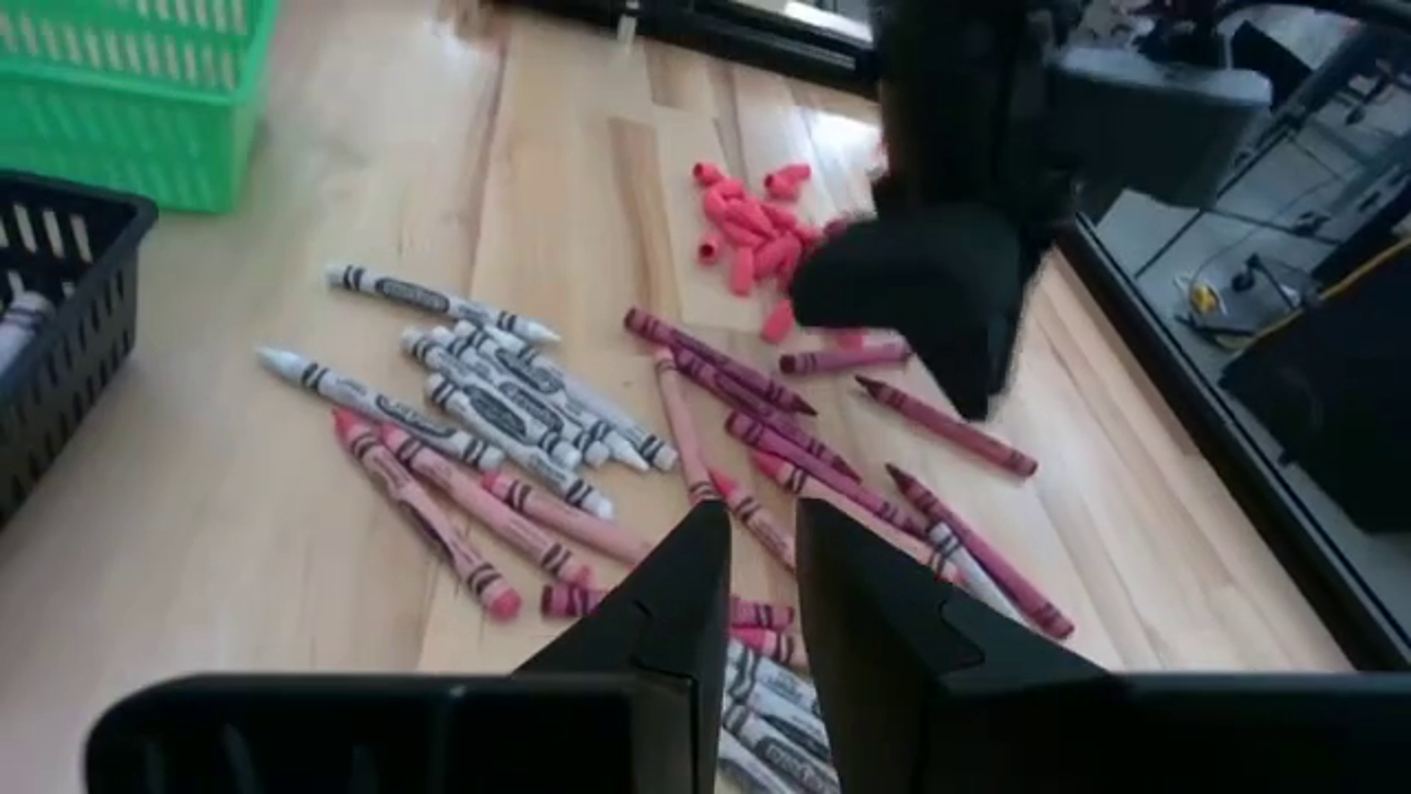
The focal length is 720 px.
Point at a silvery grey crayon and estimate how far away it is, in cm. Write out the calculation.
Location: (305, 373)
Opposite edges: (257, 351), (499, 462)
Span in the image = √((499 - 257)² + (462 - 351)²) = 266 px
True span ≈ 9.1 cm
Depth = focal length · true span / span in the image = 720 · 9.1 / 266 = 24.6 cm
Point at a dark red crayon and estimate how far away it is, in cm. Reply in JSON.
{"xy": [649, 327], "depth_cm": 30.8}
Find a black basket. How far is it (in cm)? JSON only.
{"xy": [76, 228], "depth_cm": 20.4}
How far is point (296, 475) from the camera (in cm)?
21.8
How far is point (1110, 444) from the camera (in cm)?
36.7
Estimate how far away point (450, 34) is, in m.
0.441
